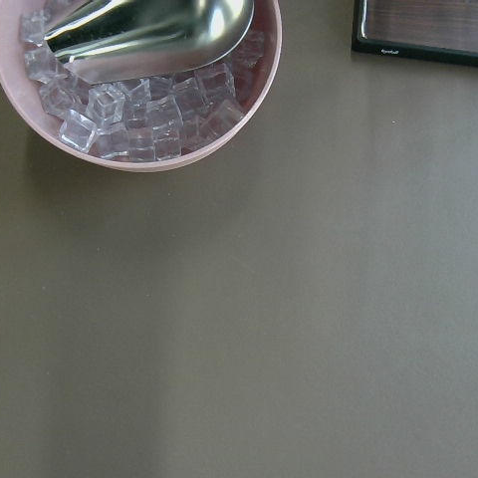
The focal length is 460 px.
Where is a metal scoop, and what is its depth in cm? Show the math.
Location: (111, 40)
Endpoints: (47, 41), (238, 41)
Size in pixels = 238 − 47 = 191 px
Physical size ≈ 13.8 cm
Depth = focal length × physical size ÷ size in pixels = 460 × 13.8 ÷ 191 = 33.2 cm
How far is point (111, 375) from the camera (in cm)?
37.8
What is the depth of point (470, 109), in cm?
42.6
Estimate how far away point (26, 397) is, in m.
0.372
